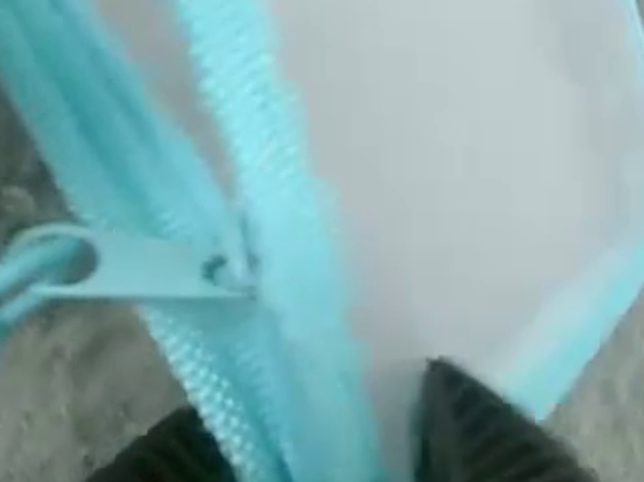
**Question:** camera to pixel (130, 432) distance pls
A. 20.3 centimeters B. 11.4 centimeters
**Answer:** A

**Question:** What's the depth of pixel (614, 434) in this frame?
A. 25.6 centimeters B. 5.9 centimeters C. 12.3 centimeters
**Answer:** A

**Question:** Which lies at the greater depth: pixel (164, 372) or pixel (192, 480)?
A. pixel (164, 372) B. pixel (192, 480)
**Answer:** A

**Question:** Give me the range from the camera to pixel (41, 410).
A. 9.6 centimeters B. 40.5 centimeters C. 19.7 centimeters D. 4.7 centimeters
**Answer:** C

**Question:** Judge whether pixel (89, 422) lies more than 8 centimeters away from the camera.
A. No B. Yes
**Answer:** B

**Question:** the depth at pixel (47, 347)?
A. 43.5 centimeters B. 9.1 centimeters C. 19.9 centimeters
**Answer:** C

